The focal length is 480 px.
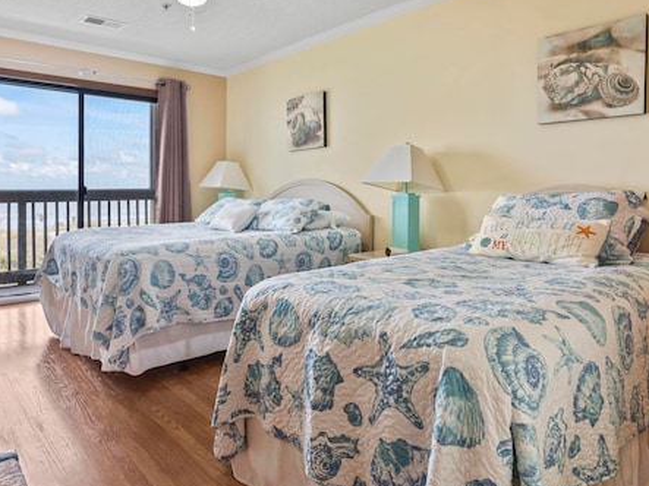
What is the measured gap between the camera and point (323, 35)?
4.12 meters

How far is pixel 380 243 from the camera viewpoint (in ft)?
12.6

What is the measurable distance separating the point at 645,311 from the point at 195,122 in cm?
448

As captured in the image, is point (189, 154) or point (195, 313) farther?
point (189, 154)

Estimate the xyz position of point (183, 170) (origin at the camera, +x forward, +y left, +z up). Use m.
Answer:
(4.96, 1.49, 0.77)

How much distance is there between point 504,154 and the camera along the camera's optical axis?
3.08m

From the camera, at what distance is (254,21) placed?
374 centimetres

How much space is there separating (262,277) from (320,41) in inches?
90.1

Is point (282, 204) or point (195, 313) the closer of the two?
point (195, 313)

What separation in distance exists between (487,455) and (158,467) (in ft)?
4.27

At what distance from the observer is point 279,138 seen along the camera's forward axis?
4.68 meters

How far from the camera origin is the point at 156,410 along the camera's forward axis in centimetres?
229

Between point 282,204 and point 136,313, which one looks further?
point 282,204

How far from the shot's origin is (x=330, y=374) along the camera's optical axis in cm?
140

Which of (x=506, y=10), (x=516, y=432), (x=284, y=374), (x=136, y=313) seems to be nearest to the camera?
(x=516, y=432)

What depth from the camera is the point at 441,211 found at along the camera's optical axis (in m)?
3.42

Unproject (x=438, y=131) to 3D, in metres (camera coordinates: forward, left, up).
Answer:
(3.41, -0.78, 0.78)

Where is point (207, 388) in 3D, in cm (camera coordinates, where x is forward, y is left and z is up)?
(258, 63, -78)

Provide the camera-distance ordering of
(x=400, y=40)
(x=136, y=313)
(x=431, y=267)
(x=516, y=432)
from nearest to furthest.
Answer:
(x=516, y=432) → (x=431, y=267) → (x=136, y=313) → (x=400, y=40)

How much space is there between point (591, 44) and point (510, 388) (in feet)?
7.55

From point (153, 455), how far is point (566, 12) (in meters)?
3.07

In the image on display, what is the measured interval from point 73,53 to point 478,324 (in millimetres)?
4484

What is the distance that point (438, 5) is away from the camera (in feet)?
11.0
